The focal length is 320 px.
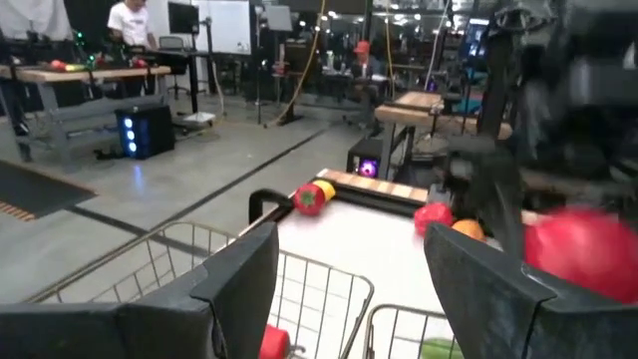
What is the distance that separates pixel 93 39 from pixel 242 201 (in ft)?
8.929

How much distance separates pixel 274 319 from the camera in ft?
1.505

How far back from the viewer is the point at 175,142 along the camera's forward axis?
3.961m

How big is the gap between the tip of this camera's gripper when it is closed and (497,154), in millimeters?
198

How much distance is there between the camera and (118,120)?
3.269 meters

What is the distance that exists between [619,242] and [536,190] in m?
0.063

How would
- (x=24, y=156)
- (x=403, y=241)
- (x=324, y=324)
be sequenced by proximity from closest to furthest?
(x=324, y=324)
(x=403, y=241)
(x=24, y=156)

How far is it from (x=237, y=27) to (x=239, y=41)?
18.6 centimetres

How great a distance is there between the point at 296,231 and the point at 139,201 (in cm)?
235.5

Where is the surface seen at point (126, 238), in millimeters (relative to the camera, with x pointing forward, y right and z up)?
(2100, -1286, -368)

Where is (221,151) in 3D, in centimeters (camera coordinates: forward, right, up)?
(375.0, -116.7, 36.7)

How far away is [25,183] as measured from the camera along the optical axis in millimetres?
2700

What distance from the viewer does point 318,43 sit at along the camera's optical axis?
439.1cm

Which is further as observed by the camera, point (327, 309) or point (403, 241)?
point (403, 241)

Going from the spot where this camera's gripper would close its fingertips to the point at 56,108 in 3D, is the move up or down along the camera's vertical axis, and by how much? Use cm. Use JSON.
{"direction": "up", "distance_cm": 67.2}

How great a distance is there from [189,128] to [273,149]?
1.291m

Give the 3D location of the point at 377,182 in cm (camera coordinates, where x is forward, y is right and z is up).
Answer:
(89.9, 15.3, -0.1)

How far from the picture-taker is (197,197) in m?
2.668

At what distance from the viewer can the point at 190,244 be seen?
2062 millimetres

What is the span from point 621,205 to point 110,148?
4103 millimetres

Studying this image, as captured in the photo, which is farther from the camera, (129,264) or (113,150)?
(113,150)

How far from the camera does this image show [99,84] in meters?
3.356

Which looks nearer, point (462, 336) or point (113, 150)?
point (462, 336)

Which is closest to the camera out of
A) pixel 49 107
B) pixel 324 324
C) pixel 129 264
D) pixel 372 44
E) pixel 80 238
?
pixel 324 324

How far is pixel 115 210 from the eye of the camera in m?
2.408

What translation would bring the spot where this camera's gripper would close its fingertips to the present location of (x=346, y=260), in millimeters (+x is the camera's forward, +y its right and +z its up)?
(483, 34, -124)

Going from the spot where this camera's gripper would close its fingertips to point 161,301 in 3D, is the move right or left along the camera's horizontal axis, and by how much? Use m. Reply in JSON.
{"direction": "left", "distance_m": 0.039}
